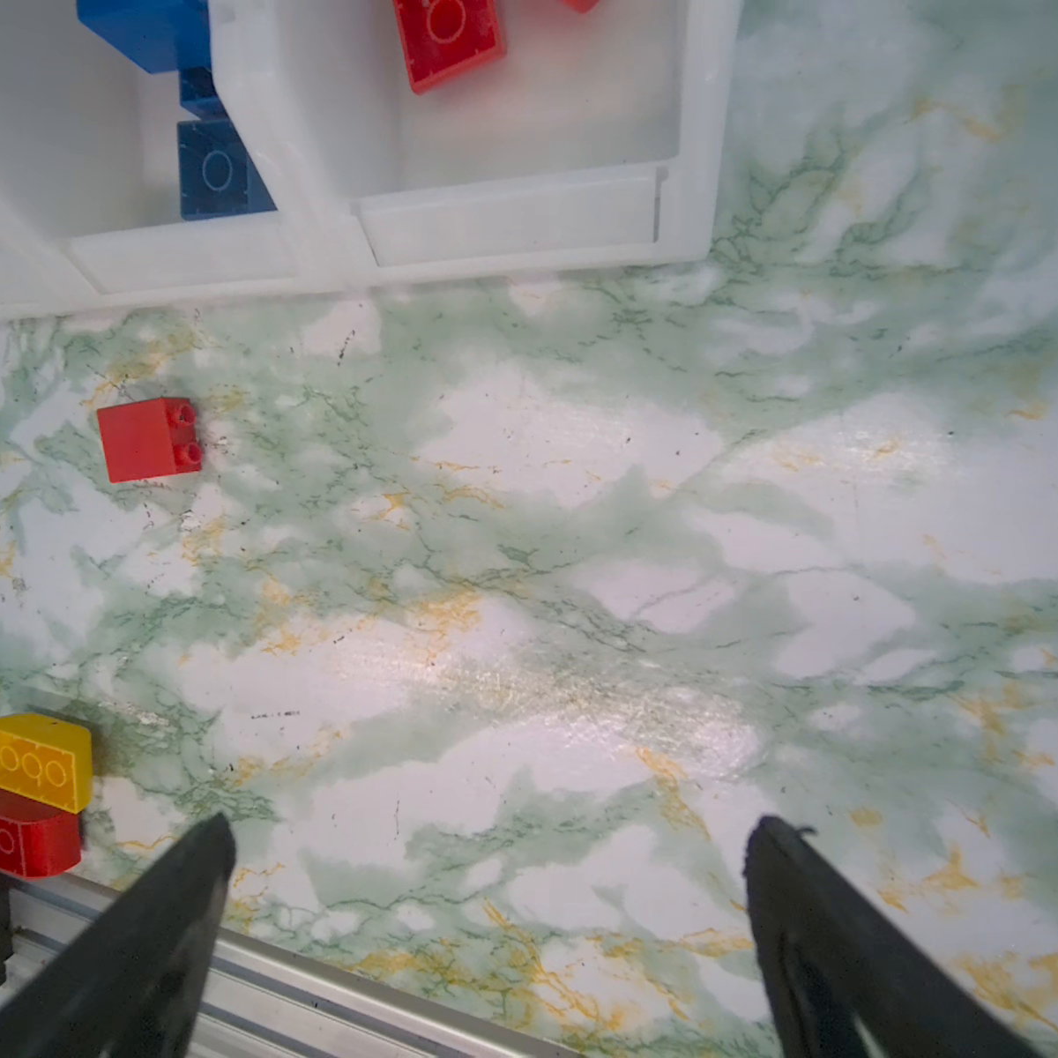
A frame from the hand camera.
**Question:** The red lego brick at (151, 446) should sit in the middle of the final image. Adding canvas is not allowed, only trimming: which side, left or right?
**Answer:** right

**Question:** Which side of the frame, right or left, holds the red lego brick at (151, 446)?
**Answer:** left

